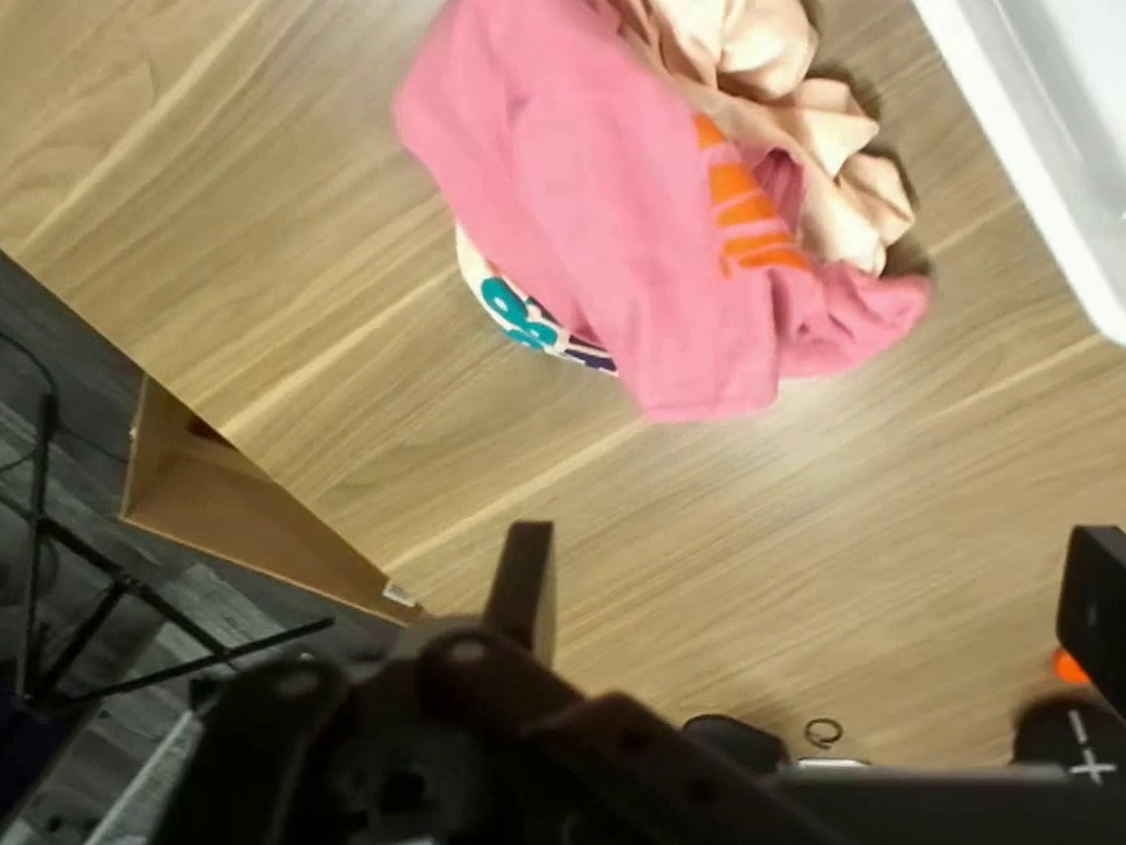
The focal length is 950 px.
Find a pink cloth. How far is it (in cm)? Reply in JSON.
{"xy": [556, 137], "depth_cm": 45.1}
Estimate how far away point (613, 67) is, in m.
0.433
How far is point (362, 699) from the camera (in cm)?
11.3
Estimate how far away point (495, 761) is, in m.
0.100
